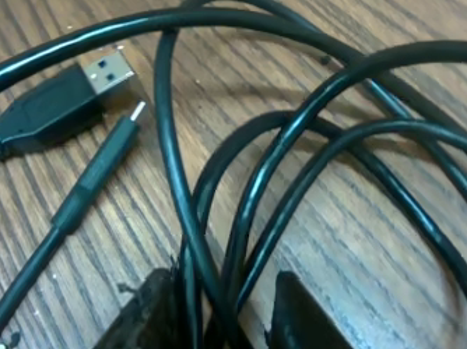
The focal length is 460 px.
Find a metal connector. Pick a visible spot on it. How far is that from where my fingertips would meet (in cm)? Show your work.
Where the fingertips would meet: at (233, 292), depth ≈ 9.5 cm
Metal connector: at (108, 73), depth ≈ 13.1 cm
Ahead = object depth - fingertip depth = 13.1 - 9.5 = 3.6 cm
Right of the fingertips ≈ -3.6 cm
Down from the fingertips ≈ -5.0 cm
Straight-line distance = √(ahead² + right² + down²) = √(3.6² + (-3.6)² + (-5.0)²) = 7.1 cm
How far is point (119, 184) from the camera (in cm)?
13.1
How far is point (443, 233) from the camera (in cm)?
13.0
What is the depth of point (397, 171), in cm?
13.9
